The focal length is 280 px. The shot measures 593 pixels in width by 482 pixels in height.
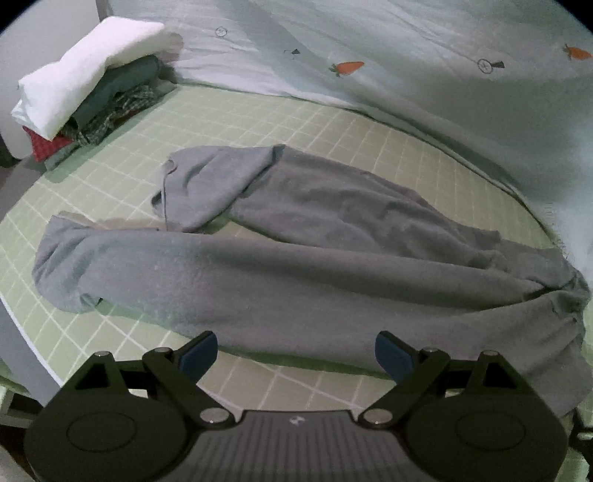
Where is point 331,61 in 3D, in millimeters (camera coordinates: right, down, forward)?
(78, -400, 422)

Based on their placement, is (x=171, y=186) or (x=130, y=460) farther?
(x=171, y=186)

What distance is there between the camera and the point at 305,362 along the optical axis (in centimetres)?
24.8

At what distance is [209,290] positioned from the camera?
270 mm

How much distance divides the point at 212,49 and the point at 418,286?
65.0 cm

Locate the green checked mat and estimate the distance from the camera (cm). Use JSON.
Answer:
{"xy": [259, 122], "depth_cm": 45.0}

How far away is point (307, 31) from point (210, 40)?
0.803ft

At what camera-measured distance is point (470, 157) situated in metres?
0.45

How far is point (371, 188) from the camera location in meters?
0.36

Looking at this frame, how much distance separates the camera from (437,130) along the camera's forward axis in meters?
0.44

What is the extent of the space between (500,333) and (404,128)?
0.43 meters

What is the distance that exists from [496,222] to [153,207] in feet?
1.79

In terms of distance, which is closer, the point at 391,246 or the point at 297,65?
the point at 391,246

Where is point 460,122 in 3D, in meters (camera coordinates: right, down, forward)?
(0.328, -0.280, 0.405)

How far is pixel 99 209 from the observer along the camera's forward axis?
31.9 cm

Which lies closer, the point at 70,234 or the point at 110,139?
the point at 70,234

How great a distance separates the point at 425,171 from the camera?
0.43 metres

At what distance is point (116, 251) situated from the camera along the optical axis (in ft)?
0.88
